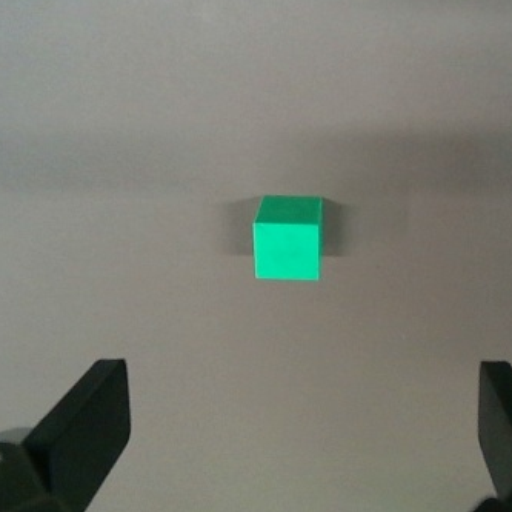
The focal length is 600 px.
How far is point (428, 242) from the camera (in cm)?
33.8
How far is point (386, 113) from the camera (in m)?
0.31
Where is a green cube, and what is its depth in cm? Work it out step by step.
Location: (288, 222)
Edges: (288, 196), (288, 279)
Size in pixels = 279 - 196 = 83 px
Real size ≈ 4.5 cm
Distance = focal length · real size / size in pixels = 600 · 4.5 / 83 = 32.5 cm
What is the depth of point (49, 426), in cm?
11.7
